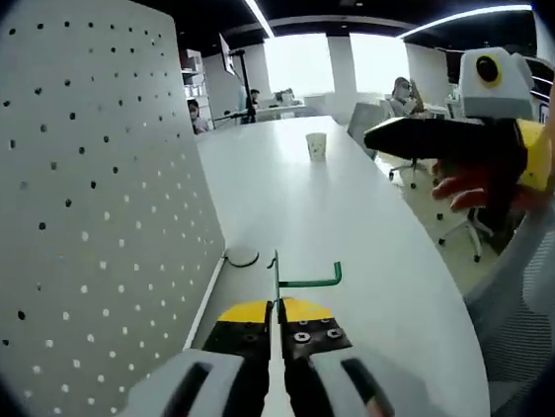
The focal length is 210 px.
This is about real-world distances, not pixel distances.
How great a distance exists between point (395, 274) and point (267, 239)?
0.219 meters

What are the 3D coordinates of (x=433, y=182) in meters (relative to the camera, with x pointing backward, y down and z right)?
(-1.865, -0.278, 1.756)

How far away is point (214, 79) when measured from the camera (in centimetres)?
426.5

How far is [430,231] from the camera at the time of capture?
1299 millimetres

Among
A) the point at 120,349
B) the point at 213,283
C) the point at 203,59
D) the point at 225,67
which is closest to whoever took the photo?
the point at 120,349

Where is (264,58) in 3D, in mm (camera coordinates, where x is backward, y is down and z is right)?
(-4191, -3678, -304)

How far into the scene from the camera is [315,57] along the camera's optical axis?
13.718 feet

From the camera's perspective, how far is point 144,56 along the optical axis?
0.438 ft

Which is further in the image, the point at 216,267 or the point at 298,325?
the point at 216,267

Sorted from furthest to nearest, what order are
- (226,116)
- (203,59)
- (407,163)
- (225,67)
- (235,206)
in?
(203,59) > (407,163) > (226,116) > (225,67) > (235,206)

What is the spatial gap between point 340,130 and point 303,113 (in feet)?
7.713

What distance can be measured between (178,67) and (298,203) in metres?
0.349

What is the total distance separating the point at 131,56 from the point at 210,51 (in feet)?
18.424

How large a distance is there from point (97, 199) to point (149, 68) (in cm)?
14.0

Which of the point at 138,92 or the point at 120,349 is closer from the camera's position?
the point at 120,349

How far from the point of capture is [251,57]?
4.171 metres

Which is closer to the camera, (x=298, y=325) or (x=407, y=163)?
(x=298, y=325)

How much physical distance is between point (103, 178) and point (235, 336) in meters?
0.138

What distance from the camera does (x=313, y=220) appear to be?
39.1cm

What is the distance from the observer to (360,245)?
31.6 cm

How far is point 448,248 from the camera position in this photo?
1099 mm

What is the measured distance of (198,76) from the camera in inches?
135.69

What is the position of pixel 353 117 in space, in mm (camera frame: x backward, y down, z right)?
(-991, -484, 407)
